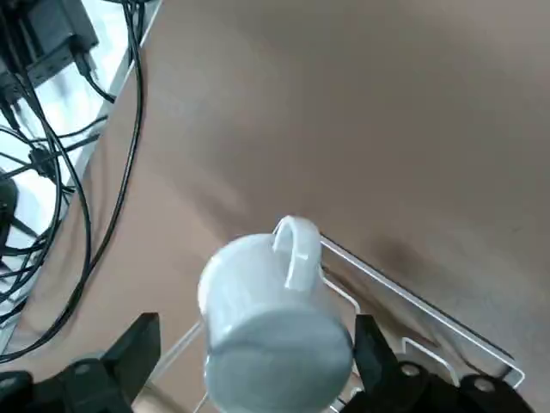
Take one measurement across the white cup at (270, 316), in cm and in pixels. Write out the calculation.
Actual size ~ 5.5 cm
Edge pixels: (205, 322), (335, 312)
Apparent size = sqrt((335 - 205)**2 + (322 - 312)**2) = 130 px
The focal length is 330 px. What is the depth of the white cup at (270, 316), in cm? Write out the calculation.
Depth = focal length * actual size / apparent size = 330 * 5.5 / 130 = 14.0 cm
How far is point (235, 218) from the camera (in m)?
0.314
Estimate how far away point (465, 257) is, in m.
0.266
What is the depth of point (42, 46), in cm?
31.5
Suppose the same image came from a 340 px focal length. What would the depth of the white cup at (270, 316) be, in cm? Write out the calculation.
Depth = focal length * actual size / apparent size = 340 * 5.5 / 130 = 14.4 cm
